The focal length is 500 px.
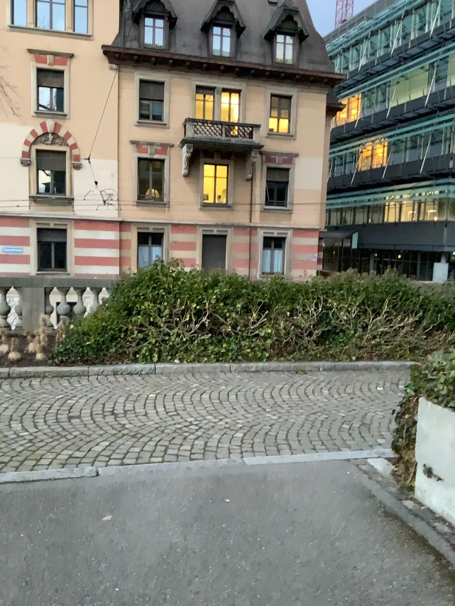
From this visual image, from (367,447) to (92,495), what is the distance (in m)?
2.42

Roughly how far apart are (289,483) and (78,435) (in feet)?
6.38

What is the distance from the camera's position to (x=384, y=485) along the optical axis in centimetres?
337

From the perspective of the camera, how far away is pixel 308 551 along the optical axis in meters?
2.62

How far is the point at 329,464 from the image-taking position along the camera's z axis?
3715mm

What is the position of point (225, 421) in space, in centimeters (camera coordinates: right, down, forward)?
(-1, 117, 468)

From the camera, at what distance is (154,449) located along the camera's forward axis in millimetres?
4078

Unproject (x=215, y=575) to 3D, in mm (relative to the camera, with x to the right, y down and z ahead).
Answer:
(-50, 1290, 2316)

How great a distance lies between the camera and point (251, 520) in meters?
2.93

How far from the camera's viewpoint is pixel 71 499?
309 cm

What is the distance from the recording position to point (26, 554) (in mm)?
2502

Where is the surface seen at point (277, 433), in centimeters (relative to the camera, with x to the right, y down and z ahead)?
(46, 125, 457)

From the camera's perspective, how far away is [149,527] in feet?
9.19

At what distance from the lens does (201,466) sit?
3.65 m
